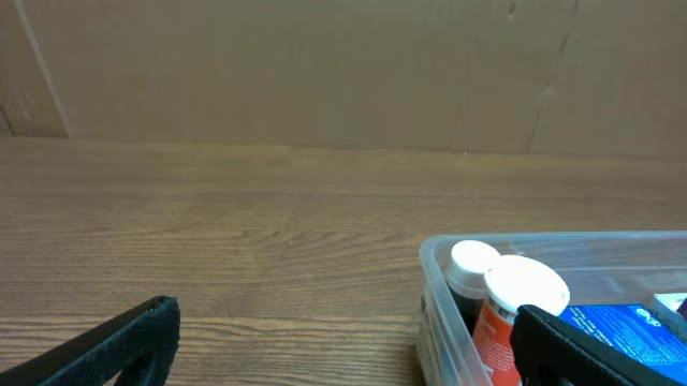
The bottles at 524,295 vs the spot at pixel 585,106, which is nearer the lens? Closer: the bottles at 524,295
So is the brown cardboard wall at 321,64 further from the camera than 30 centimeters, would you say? yes
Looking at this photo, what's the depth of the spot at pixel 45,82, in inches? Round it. I'd say 22 inches.
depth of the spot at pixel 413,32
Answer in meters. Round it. That's 0.53 meters.
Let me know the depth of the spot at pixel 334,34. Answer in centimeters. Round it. About 53 centimeters.
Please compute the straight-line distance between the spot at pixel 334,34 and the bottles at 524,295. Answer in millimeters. Roughly 488 millimeters.
